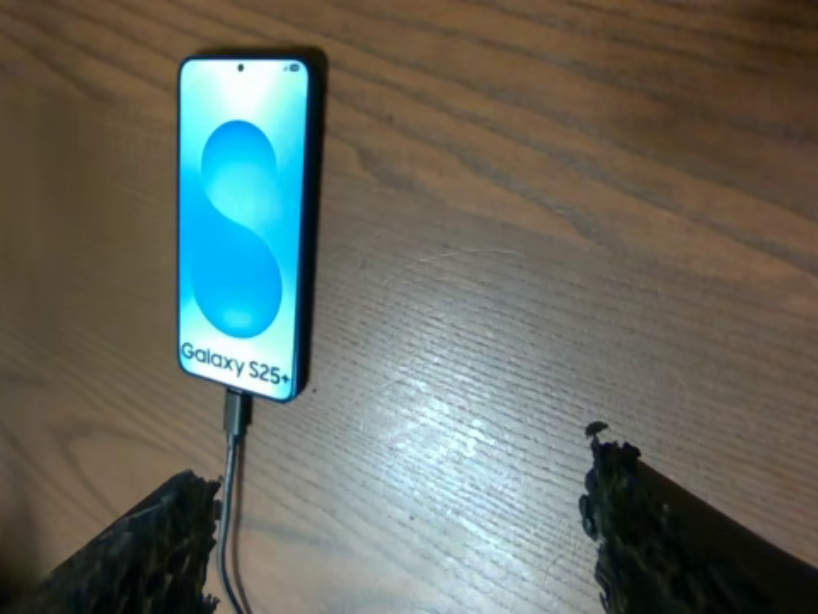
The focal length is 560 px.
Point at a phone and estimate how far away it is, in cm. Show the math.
Pixel: (251, 92)
Edge pixels: (249, 391), (252, 51)
Span in pixels = √((252 − 249)² + (391 − 51)²) = 340 px
Actual span ≈ 15.7 cm
Depth = focal length × actual span / span in pixels = 560 × 15.7 / 340 = 25.9 cm
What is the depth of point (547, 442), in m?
0.228
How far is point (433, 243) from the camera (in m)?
0.231
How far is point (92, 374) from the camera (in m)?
0.333
